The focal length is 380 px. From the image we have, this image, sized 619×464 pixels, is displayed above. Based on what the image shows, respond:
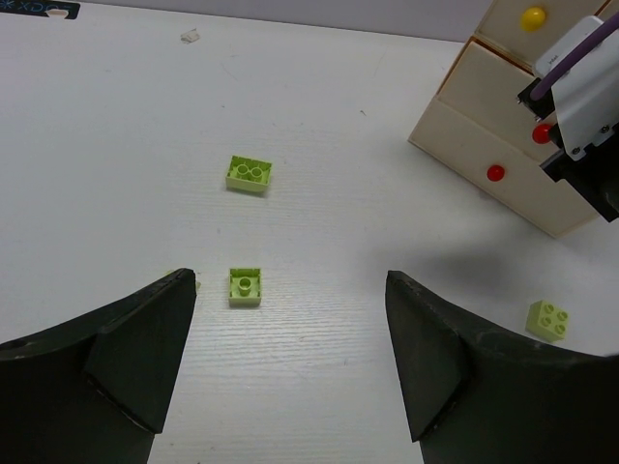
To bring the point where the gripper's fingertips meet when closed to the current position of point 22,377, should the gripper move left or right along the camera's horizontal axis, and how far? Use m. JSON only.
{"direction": "left", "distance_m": 0.039}

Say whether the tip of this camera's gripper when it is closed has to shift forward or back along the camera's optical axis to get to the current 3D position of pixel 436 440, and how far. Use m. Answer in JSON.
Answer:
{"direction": "back", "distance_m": 0.057}

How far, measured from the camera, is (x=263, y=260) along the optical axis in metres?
0.407

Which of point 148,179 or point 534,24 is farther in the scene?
point 148,179

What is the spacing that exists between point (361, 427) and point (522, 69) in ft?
1.218

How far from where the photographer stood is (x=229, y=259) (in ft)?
1.318

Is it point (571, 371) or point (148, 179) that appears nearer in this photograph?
point (571, 371)

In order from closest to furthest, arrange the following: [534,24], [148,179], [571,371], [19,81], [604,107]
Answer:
1. [571,371]
2. [604,107]
3. [534,24]
4. [148,179]
5. [19,81]

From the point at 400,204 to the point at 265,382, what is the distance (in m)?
0.258

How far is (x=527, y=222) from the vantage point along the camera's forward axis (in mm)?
479

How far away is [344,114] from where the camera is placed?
0.513 m

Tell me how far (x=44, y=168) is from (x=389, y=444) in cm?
45.7

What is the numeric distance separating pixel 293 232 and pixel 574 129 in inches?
10.57

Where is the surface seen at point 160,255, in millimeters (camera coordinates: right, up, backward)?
(-147, -21, -392)

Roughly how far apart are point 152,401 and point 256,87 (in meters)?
0.472

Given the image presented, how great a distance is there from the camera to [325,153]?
18.90 inches

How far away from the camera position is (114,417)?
0.291ft

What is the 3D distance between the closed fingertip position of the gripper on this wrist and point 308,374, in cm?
24.4

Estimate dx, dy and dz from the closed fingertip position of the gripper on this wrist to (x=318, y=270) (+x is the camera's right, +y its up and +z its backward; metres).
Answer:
(0.023, -0.020, -0.261)

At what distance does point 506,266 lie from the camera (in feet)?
1.465

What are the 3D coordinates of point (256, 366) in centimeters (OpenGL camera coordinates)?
(-4.3, -12.4, -35.9)

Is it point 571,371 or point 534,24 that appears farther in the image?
point 534,24

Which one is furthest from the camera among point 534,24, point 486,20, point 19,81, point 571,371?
point 19,81

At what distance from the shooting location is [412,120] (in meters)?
0.526

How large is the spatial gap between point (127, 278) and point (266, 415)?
189 millimetres

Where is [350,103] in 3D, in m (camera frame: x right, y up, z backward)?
(0.067, 0.182, -0.522)

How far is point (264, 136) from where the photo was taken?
1.564 feet
